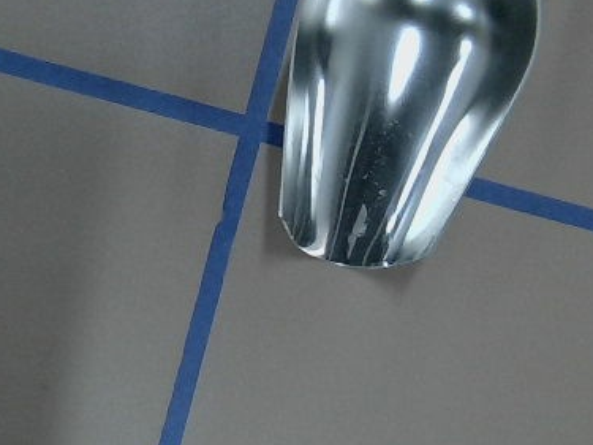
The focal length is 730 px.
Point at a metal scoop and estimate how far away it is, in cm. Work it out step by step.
Location: (419, 16)
Opposite edges: (289, 83), (509, 106)
Size in the image = sqrt((509 - 289)^2 + (106 - 83)^2) = 221 px
Physical size ≈ 9.4 cm
Depth = focal length * physical size / size in the image = 730 * 9.4 / 221 = 31.0 cm
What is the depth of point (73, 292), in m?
0.332
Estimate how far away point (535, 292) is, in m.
0.342
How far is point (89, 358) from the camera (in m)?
0.335
